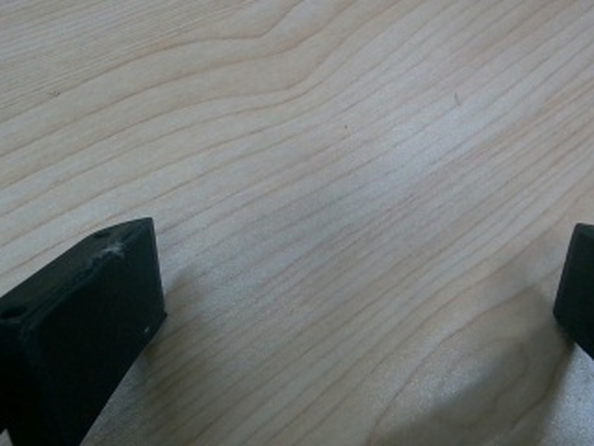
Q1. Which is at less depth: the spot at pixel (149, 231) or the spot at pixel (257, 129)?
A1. the spot at pixel (149, 231)

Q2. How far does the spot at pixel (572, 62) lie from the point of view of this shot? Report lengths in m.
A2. 0.124 meters

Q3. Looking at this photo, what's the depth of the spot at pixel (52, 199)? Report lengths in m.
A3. 0.113 meters

